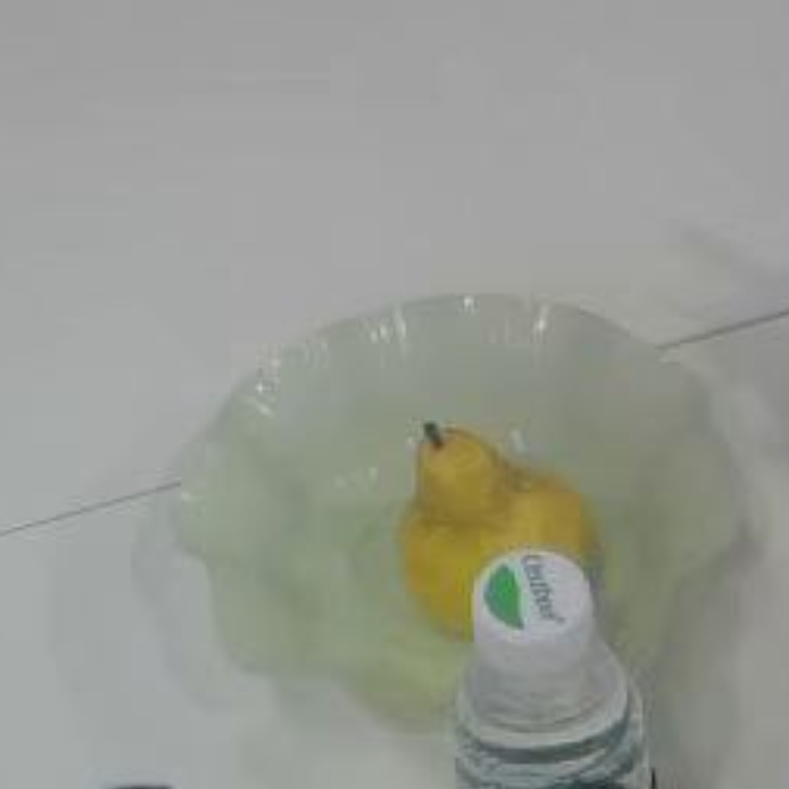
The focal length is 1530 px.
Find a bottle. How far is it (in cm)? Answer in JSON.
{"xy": [550, 712], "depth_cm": 41.1}
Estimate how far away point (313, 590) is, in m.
0.626
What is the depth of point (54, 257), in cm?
81.6
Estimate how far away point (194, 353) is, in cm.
74.8
